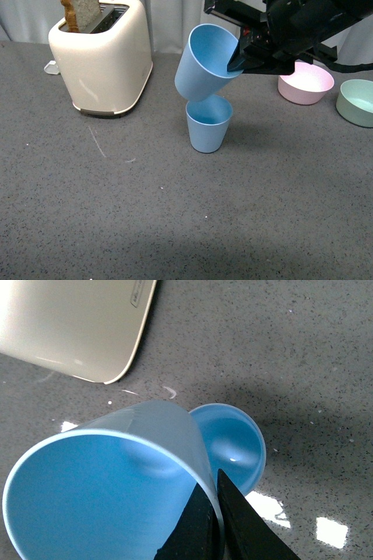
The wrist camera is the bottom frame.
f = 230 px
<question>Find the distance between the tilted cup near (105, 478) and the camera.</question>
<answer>5.5 inches</answer>
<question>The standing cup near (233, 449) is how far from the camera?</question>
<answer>8.6 inches</answer>
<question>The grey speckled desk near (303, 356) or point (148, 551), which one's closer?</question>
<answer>point (148, 551)</answer>
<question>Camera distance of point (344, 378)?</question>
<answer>8.6 inches</answer>
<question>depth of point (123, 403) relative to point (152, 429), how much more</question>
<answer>9.3 inches</answer>
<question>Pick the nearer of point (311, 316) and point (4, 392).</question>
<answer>point (311, 316)</answer>
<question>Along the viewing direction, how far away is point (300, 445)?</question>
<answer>9.0 inches</answer>
